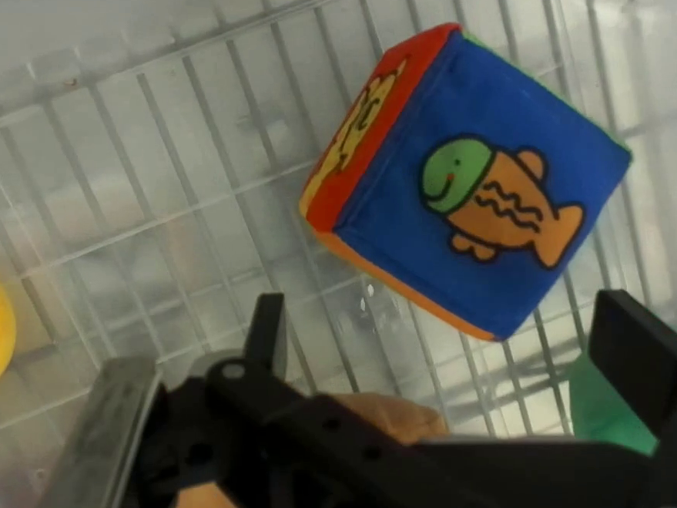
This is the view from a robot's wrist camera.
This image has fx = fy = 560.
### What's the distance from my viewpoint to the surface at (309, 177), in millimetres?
The camera is 250 mm from the surface at (309, 177).

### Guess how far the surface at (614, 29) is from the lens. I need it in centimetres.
Approximately 25.6 cm.

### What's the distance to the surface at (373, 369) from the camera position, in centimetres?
It's about 28.1 cm away.

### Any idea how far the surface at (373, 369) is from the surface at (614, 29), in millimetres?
I'd say 194 mm.

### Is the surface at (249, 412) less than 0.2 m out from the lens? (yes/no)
yes

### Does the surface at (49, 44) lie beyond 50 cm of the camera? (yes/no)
no

